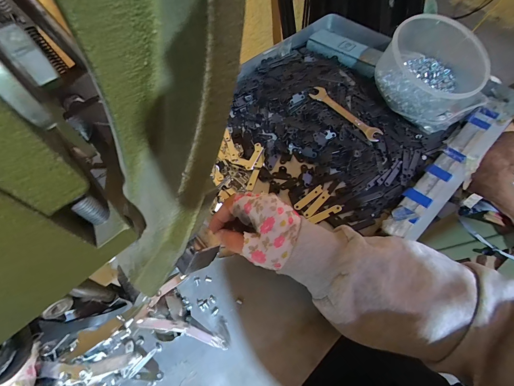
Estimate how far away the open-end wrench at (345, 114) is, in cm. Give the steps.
Opposite edges: (313, 88), (379, 137)
Actual span across the view: about 14.1 cm
Span in pixels = sqrt((379 - 313)^2 + (137 - 88)^2) = 82 px
Focal length: about 260 px
Distance = focal length * actual span / span in pixels = 260 * 14.1 / 82 = 44.7 cm
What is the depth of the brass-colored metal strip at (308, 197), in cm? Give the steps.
Opposite edges: (294, 209), (322, 187)
Actual span across the view: about 5.0 cm
Span in pixels = sqrt((322 - 294)^2 + (209 - 187)^2) = 36 px
Distance = focal length * actual span / span in pixels = 260 * 5.0 / 36 = 36.1 cm
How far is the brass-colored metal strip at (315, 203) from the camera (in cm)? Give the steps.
Opposite edges: (328, 191), (305, 217)
Actual span across the view: about 4.9 cm
Span in pixels = sqrt((328 - 305)^2 + (217 - 191)^2) = 35 px
Distance = focal length * actual span / span in pixels = 260 * 4.9 / 35 = 36.4 cm
